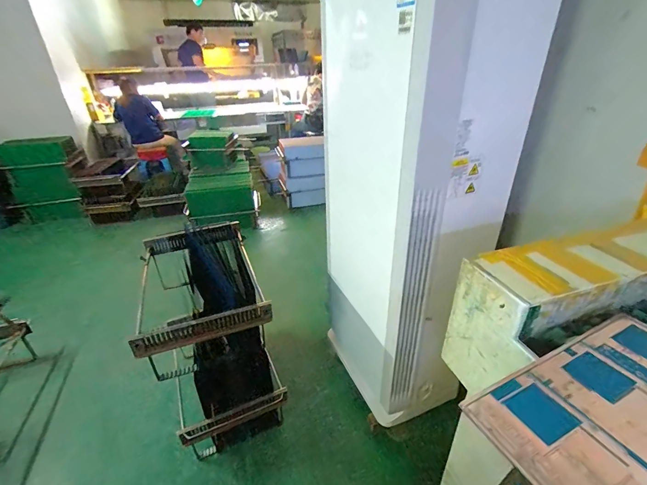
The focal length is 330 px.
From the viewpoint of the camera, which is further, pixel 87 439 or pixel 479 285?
pixel 87 439

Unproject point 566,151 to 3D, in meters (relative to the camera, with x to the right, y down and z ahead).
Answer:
(0.745, -0.278, 1.014)

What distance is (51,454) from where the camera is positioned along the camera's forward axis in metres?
1.361

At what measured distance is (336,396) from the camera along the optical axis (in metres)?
1.558

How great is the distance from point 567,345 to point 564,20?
2.992 feet

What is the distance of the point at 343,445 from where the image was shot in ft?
4.770

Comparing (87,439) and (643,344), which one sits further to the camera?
(87,439)

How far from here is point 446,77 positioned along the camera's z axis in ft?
2.475

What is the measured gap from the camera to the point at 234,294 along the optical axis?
1.717m

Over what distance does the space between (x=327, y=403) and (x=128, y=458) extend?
0.863 m

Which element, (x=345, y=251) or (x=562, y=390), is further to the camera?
(x=345, y=251)

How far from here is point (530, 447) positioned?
1.231 ft

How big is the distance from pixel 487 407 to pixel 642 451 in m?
0.156

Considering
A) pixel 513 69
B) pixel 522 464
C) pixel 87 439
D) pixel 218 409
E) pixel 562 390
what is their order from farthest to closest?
1. pixel 87 439
2. pixel 218 409
3. pixel 513 69
4. pixel 562 390
5. pixel 522 464

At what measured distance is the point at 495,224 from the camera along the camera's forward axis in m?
1.034

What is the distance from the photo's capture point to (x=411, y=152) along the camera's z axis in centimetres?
84.1

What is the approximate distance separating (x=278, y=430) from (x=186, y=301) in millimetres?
756

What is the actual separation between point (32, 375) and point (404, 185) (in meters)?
2.094

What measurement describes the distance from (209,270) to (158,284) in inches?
9.70

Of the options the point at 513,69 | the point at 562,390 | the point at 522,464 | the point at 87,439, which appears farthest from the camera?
the point at 87,439

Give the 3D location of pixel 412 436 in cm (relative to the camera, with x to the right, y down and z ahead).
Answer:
(39.2, 85.3, 145.5)

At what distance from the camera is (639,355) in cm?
48.1

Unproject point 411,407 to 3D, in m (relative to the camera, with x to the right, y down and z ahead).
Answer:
(0.374, 0.706, 1.412)
